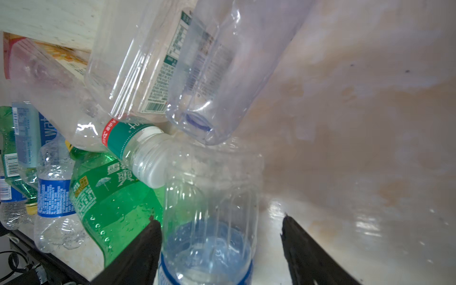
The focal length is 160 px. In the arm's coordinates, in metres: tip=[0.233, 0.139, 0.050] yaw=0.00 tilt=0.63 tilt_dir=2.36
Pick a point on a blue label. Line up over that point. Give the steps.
Blue label: pixel (54, 204)
Spot straight below the gripper: (248, 199)
Error right in the image ≈ -0.223 m
Error up in the image ≈ -0.030 m
Image right, in the arm's axes = (cos(yaw), sin(yaw)) = (cos(0.00), sin(0.00)) = (1.000, 0.000)
Image up, in the arm's axes = (-sin(yaw), cos(yaw)) = (0.000, 1.000)
Move = error right · image right + error up · image up = -0.223 · (1.000, 0.000) + (-0.030) · (0.000, 1.000) = (-0.223, -0.030) m
Goal = tip + move = (0.233, 0.139) + (-0.223, -0.030) = (0.010, 0.109) m
Distance to move = √((-0.223)² + (-0.030)²) = 0.225 m
Lined up to begin with (within 0.02 m)? 0.225 ≥ 0.02, so no
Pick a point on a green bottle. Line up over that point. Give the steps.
Green bottle: pixel (114, 202)
Spot straight below the gripper: (248, 199)
Error right in the image ≈ -0.103 m
Error up in the image ≈ -0.004 m
Image right, in the arm's axes = (cos(yaw), sin(yaw)) = (cos(0.00), sin(0.00)) = (1.000, 0.000)
Image up, in the arm's axes = (-sin(yaw), cos(yaw)) = (0.000, 1.000)
Move = error right · image right + error up · image up = -0.103 · (1.000, 0.000) + (-0.004) · (0.000, 1.000) = (-0.103, -0.004) m
Goal = tip + move = (0.233, 0.139) + (-0.103, -0.004) = (0.130, 0.135) m
Distance to move = √((-0.103)² + (-0.004)²) = 0.103 m
Lined up to begin with (within 0.02 m)? 0.103 ≥ 0.02, so no
